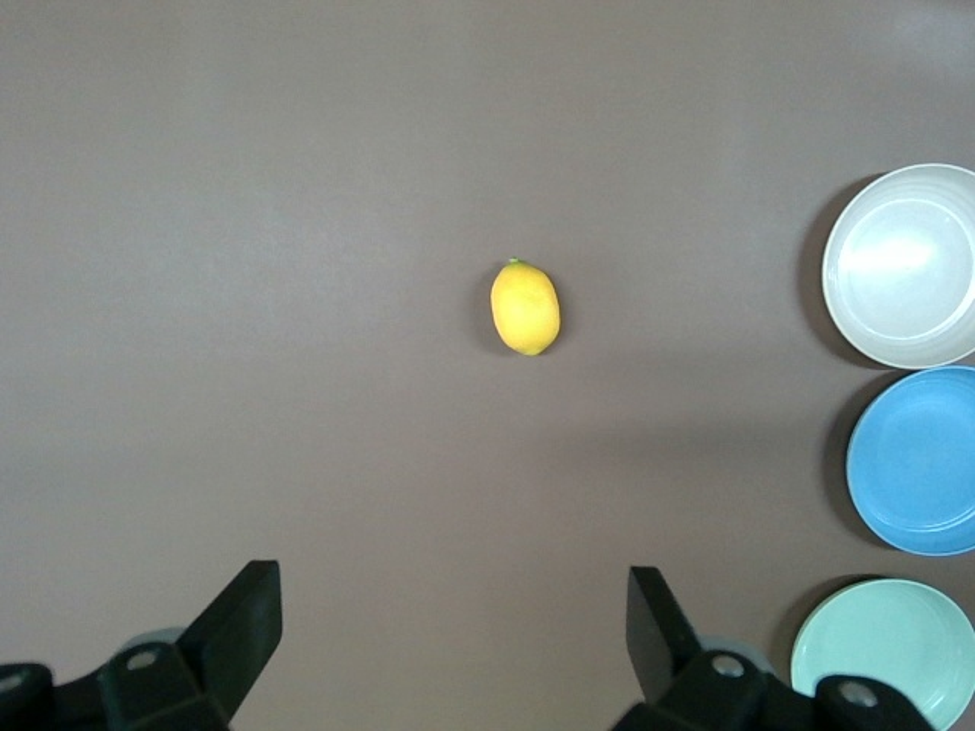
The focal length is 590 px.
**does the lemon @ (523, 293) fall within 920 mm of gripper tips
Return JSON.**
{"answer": true}

